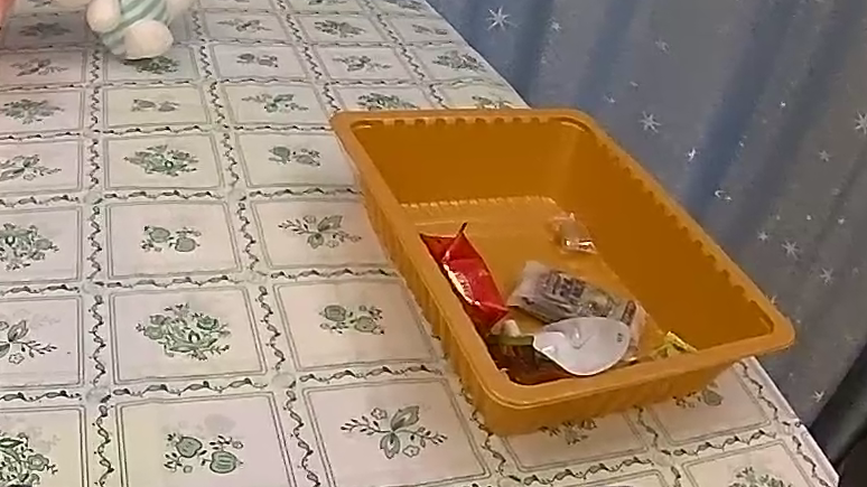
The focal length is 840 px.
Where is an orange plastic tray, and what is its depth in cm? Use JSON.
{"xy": [503, 170], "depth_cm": 60.6}
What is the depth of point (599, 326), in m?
0.405
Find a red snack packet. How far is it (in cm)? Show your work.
Location: (459, 262)
Edge pixels: (445, 237), (495, 323)
Span in the image = √((495 − 445)² + (323 − 237)²) = 99 px
Actual span ≈ 5.7 cm
Depth = focal length × actual span / span in the image = 840 × 5.7 / 99 = 48.4 cm
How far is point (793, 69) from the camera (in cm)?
106.2
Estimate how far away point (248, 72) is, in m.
0.718
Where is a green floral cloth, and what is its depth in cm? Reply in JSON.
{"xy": [99, 282], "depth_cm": 49.0}
